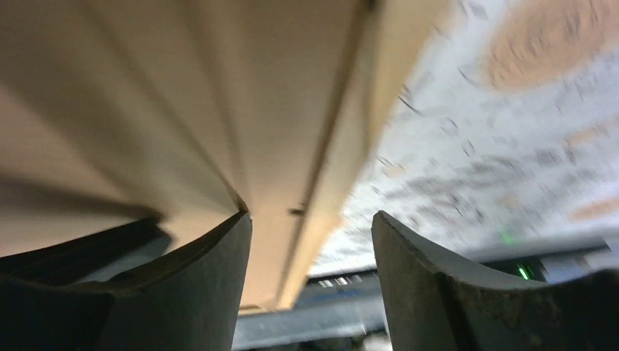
What's the depth of the spot at pixel x=268, y=277 in this frame, in cm? Format: JSON
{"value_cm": 24.5}

Determine whether the spot at pixel x=205, y=262 is positioned at a distance of less than 20 centimeters from the camera. Format: JSON
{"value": true}

How do the spot at pixel x=171, y=40 and the spot at pixel x=223, y=241 compare, which is closer to the camera? Format: JSON
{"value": "spot at pixel x=171, y=40"}

What's the range from the camera to the spot at pixel x=506, y=42, in cm? Format: JSON
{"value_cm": 9.8}

